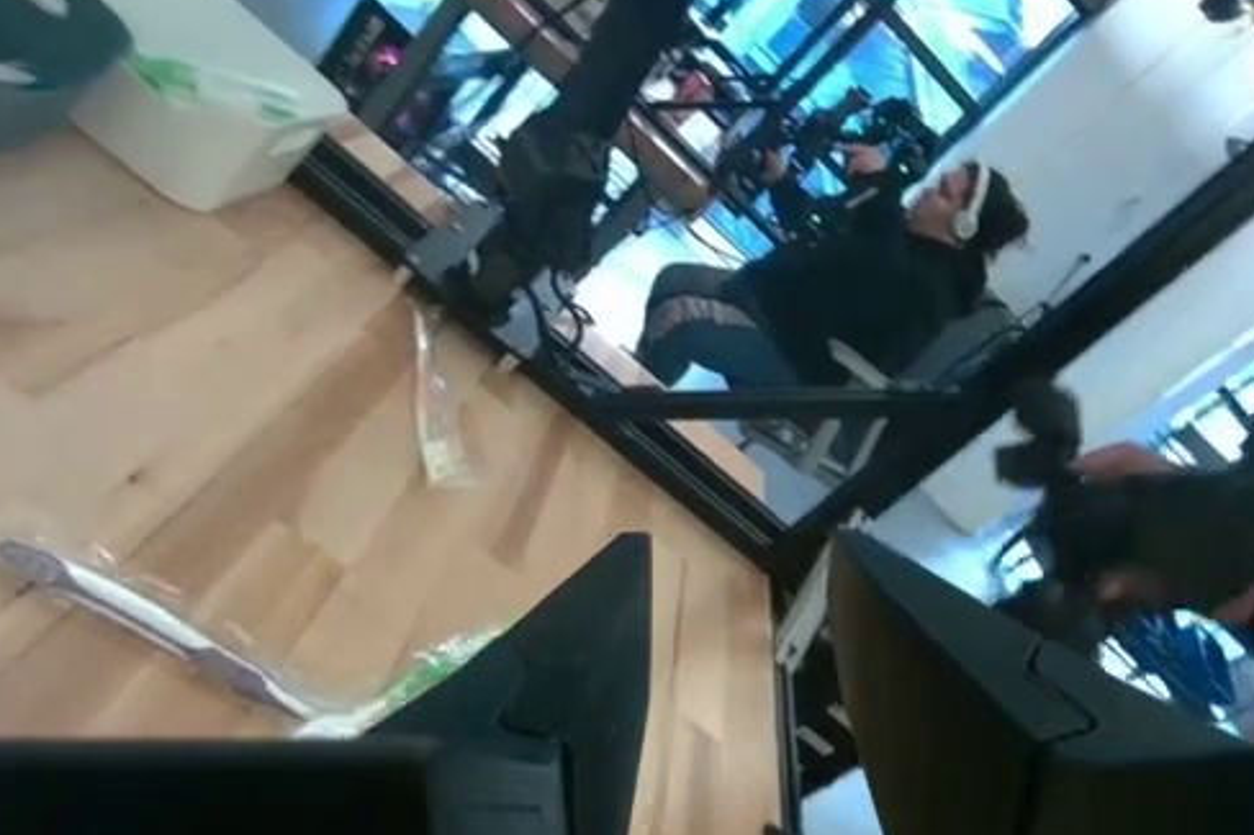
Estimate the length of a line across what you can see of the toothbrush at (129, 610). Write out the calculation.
Physical size ≈ 13.9 cm
Opposite edges: (2, 542), (321, 713)
Apparent size = √((321 - 2)² + (713 - 542)²) = 362 px
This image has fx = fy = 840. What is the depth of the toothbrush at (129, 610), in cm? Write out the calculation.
Distance from the camera = focal length · physical size / apparent size = 840 · 13.9 / 362 = 32.3 cm
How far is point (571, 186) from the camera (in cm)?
61.6
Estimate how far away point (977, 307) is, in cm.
235.1
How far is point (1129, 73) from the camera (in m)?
4.038
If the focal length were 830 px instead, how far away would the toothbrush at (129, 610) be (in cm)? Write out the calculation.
Distance from the camera = focal length · physical size / apparent size = 830 · 13.9 / 362 = 31.9 cm
